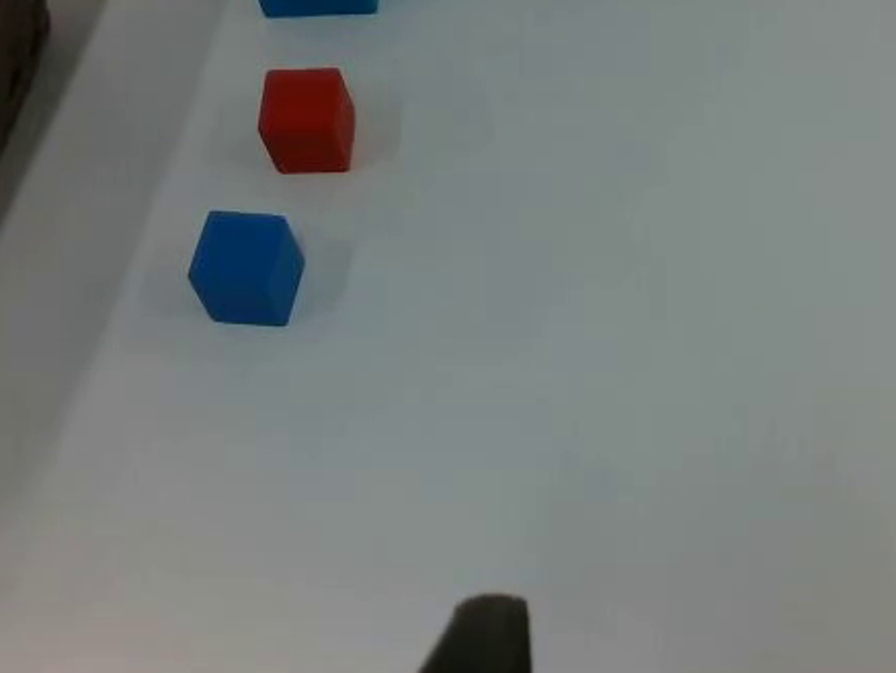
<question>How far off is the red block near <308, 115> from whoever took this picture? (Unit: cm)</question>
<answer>47.9cm</answer>
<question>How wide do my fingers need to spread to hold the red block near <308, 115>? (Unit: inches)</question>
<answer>1.4in</answer>
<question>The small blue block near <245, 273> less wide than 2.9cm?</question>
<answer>no</answer>
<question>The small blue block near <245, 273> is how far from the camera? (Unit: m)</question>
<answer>0.441m</answer>
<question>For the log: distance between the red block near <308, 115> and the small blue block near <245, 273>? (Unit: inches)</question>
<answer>2.9in</answer>
